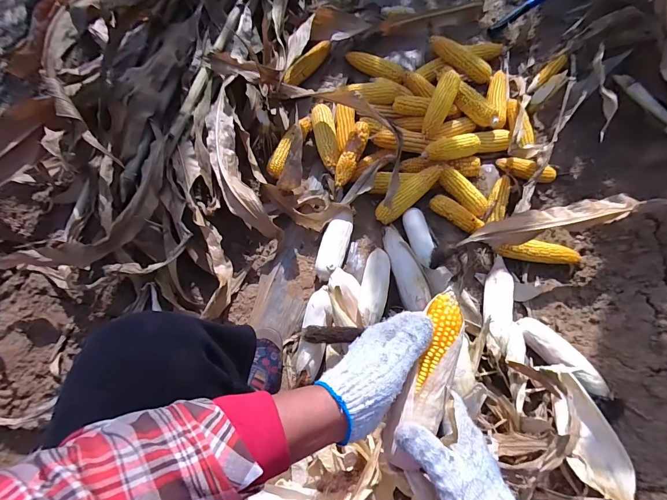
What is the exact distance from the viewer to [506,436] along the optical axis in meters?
0.61

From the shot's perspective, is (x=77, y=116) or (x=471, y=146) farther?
(x=471, y=146)

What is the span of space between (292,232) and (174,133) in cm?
35.4

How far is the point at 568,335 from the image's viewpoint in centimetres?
74.0

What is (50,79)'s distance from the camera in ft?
2.09

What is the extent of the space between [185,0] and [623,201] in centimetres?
120.6

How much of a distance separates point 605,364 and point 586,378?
81mm

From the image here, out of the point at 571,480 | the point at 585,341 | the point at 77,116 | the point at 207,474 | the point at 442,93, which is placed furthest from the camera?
the point at 442,93

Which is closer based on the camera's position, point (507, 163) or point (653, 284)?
point (653, 284)

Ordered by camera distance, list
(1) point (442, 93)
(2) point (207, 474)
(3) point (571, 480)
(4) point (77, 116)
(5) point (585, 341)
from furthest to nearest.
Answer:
1. (1) point (442, 93)
2. (5) point (585, 341)
3. (4) point (77, 116)
4. (3) point (571, 480)
5. (2) point (207, 474)

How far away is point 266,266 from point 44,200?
1.933 ft

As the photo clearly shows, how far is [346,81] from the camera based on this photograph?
1008 mm

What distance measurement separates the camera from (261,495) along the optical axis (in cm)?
59.7

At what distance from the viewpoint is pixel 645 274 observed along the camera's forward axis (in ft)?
2.44

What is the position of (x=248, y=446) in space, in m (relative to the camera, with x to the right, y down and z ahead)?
(-0.062, 0.145, 0.251)

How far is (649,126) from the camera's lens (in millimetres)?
813

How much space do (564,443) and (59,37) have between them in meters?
1.16

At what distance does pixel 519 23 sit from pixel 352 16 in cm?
49.5

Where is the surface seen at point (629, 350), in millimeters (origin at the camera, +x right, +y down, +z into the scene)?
(606, 206, 697)

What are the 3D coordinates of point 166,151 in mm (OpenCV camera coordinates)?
(-379, -224, 774)

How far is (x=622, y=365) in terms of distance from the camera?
2.258 ft

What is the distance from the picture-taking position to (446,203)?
0.80m
